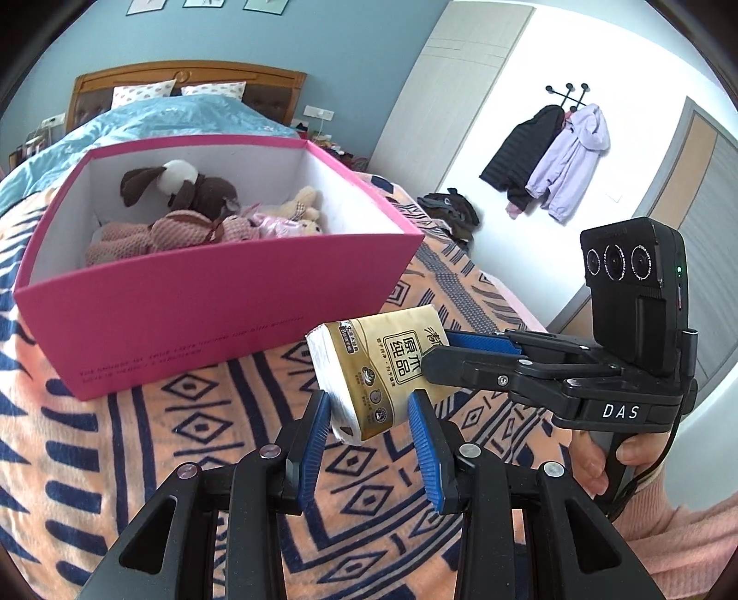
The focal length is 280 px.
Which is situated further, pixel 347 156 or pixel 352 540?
pixel 347 156

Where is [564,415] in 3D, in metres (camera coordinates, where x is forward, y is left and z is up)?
(0.093, -0.079, -0.037)

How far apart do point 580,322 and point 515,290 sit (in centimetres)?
42.6

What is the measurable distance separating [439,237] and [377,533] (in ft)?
1.656

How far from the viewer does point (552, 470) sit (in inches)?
2.44

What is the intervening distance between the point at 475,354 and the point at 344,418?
6.5 cm

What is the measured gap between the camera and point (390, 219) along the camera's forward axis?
24.9 centimetres

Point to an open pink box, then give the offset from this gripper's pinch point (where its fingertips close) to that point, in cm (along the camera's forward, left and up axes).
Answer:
(208, 314), offset (1.9, 9.7, 4.1)

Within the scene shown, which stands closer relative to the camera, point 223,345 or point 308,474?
point 308,474

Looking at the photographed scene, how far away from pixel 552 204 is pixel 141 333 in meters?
1.557

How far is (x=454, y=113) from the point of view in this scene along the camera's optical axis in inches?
59.17

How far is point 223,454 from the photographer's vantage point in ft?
0.497

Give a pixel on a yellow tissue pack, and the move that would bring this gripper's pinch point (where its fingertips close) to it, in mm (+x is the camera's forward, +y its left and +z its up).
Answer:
(388, 369), offset (-8, -8, 16)

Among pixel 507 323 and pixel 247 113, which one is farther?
pixel 247 113

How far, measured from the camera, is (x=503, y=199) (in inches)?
55.93

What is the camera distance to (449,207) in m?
1.492

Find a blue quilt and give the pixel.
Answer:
[162,120]

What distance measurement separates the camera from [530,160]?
3.700 feet

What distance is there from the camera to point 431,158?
1.749 meters

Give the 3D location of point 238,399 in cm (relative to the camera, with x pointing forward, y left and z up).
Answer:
(18.1, 9.4, -5.2)
